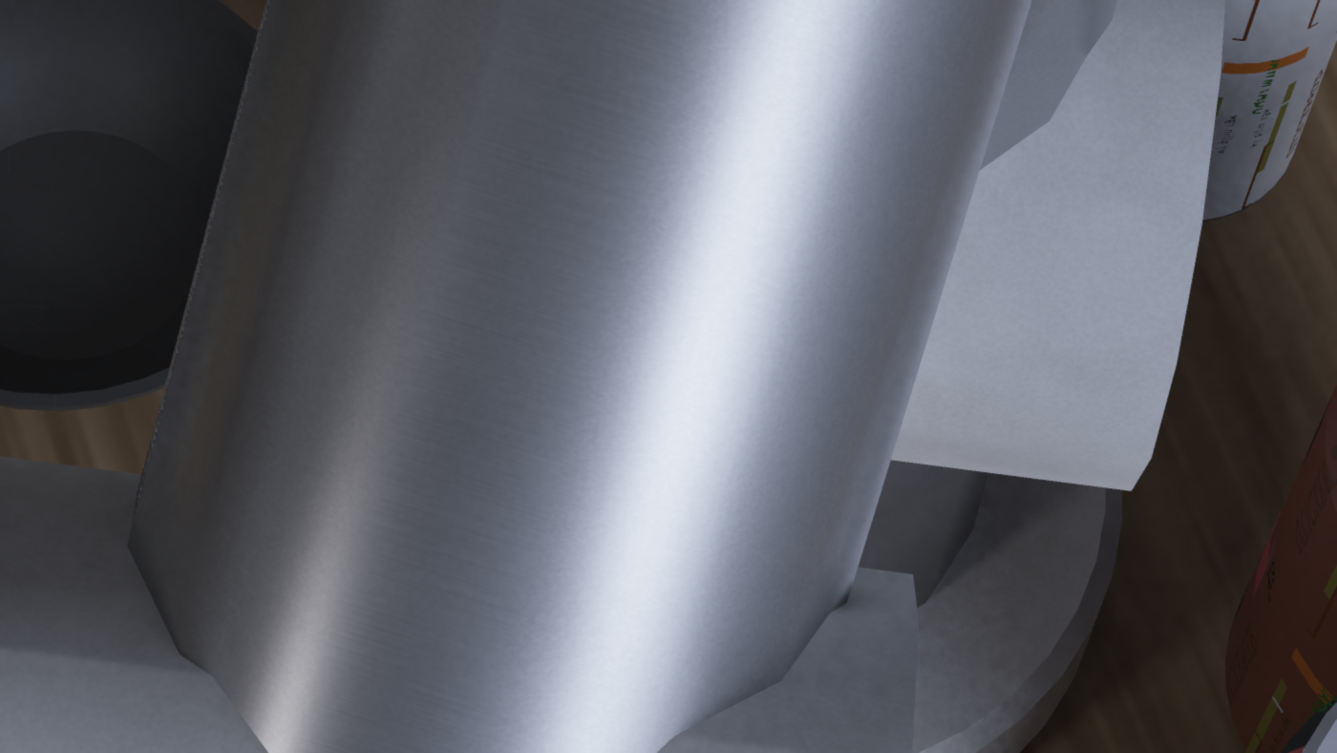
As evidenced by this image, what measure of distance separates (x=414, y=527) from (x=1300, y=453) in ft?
1.503

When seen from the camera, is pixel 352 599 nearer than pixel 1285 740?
Yes

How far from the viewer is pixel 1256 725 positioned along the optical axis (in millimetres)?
809

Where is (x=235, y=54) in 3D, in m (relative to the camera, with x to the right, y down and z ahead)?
(-0.092, -0.068, 0.858)

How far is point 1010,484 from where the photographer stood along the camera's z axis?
81.3 centimetres

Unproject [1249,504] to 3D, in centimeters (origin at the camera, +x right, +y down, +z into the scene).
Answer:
(12.3, 2.7, 85.3)

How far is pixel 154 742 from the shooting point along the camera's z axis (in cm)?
43.8

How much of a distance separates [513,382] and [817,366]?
0.034 m

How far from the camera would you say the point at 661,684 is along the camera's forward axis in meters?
0.438

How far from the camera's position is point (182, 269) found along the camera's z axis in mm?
860

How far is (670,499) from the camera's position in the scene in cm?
43.1

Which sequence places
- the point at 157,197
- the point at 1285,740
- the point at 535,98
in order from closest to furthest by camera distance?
1. the point at 535,98
2. the point at 1285,740
3. the point at 157,197

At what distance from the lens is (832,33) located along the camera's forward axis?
42.0 cm

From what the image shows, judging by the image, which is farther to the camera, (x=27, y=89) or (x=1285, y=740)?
(x=27, y=89)

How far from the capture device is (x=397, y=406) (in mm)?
427

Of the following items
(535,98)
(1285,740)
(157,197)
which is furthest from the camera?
(157,197)

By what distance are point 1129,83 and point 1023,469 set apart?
0.258ft

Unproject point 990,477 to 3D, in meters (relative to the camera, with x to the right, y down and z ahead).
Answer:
(0.065, 0.020, 0.813)

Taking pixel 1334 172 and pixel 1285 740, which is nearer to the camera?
pixel 1285 740

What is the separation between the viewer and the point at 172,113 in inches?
34.27

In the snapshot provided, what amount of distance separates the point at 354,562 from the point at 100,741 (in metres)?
0.035

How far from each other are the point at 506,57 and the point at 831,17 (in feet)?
0.112
